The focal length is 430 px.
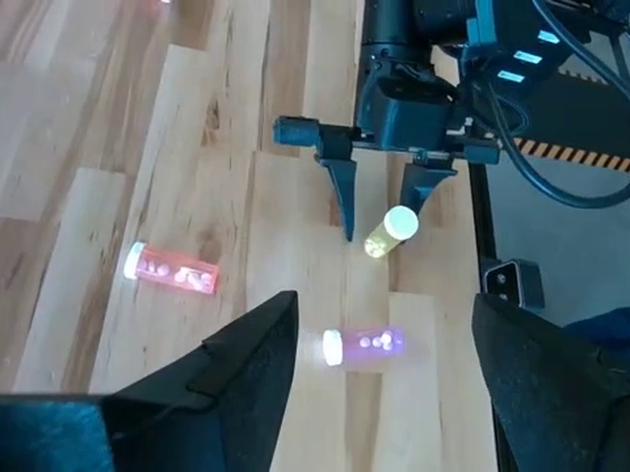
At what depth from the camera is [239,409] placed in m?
0.064

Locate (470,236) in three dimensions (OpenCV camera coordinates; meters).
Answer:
(0.156, 0.001, 0.413)

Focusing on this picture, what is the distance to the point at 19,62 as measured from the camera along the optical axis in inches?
14.80

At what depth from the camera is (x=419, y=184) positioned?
334mm

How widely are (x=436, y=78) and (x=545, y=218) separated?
54.57 inches

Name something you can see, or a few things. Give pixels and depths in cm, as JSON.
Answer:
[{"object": "pink bottle", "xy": [364, 344], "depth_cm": 35.4}]

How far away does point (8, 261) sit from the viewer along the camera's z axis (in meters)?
0.322

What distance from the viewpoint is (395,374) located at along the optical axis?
1.150 ft

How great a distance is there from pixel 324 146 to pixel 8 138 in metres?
0.247

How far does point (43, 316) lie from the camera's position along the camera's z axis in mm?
314

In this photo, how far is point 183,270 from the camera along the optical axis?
0.341 meters

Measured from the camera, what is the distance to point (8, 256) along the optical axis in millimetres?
323

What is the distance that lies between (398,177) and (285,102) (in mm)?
132

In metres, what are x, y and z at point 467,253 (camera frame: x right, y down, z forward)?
(0.151, 0.017, 0.405)

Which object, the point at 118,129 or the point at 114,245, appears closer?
the point at 114,245

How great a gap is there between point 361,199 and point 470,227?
11.7 cm

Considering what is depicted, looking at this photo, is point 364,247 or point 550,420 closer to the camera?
point 550,420

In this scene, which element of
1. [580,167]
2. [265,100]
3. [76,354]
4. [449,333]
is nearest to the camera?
[76,354]
